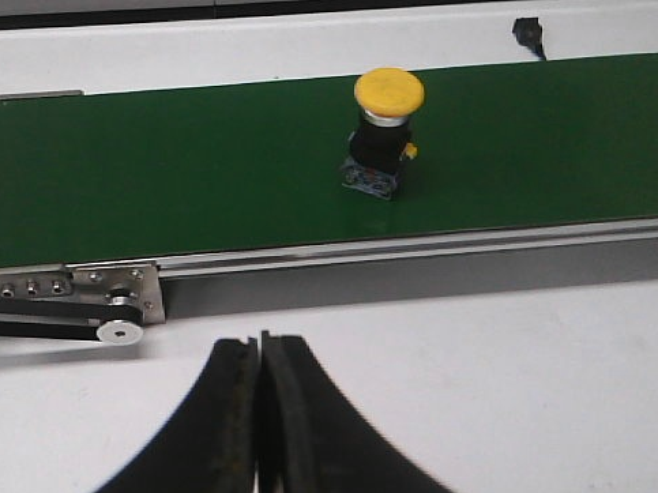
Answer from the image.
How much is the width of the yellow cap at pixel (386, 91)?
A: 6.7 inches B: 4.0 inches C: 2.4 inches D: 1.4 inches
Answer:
D
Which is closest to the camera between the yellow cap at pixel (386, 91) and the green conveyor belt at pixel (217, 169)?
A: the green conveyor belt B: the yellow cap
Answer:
B
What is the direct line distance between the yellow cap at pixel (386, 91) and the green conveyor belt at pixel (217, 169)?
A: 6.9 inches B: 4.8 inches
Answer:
B
